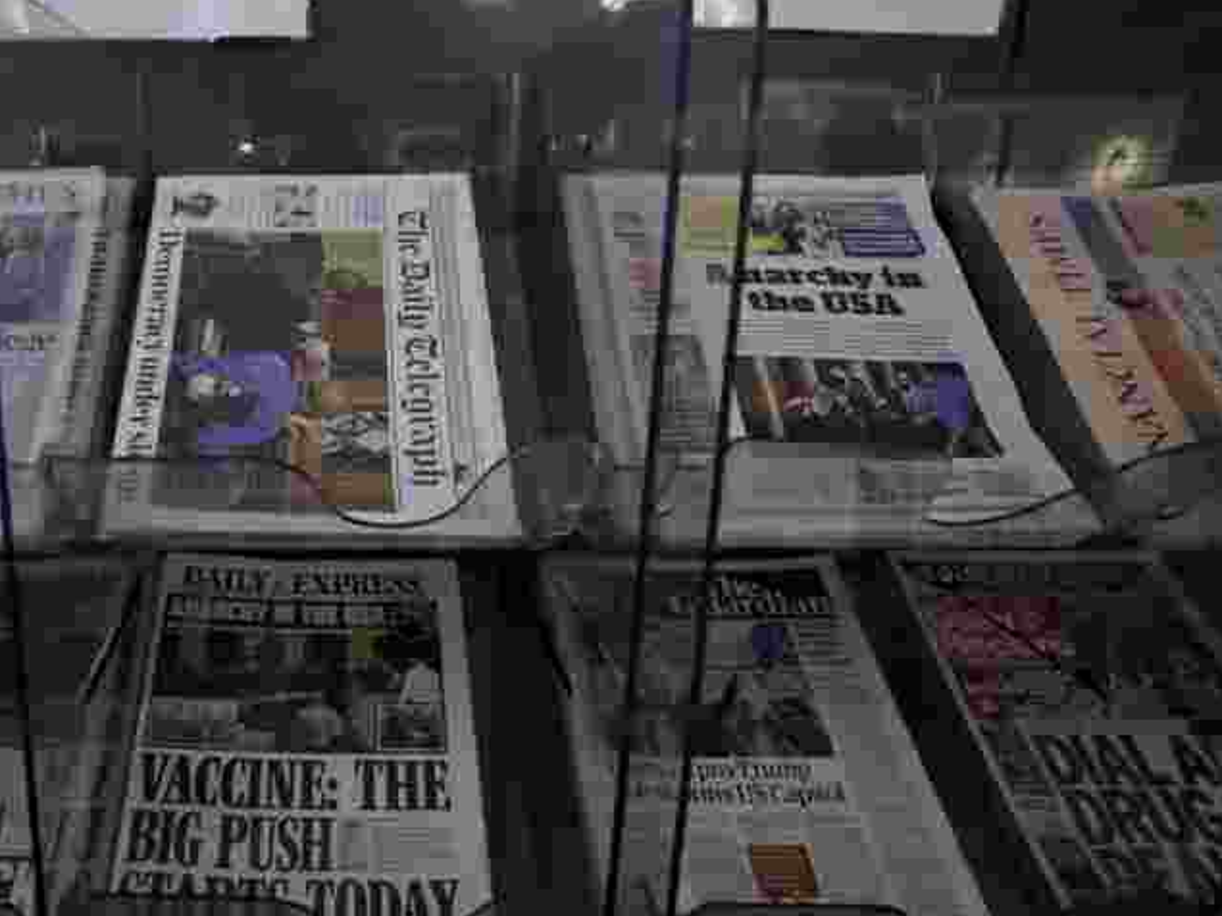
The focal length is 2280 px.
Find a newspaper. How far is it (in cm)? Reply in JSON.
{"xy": [811, 362], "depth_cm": 174.4}
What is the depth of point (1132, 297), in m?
1.843
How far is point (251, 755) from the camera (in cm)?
173.0
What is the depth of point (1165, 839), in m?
1.669
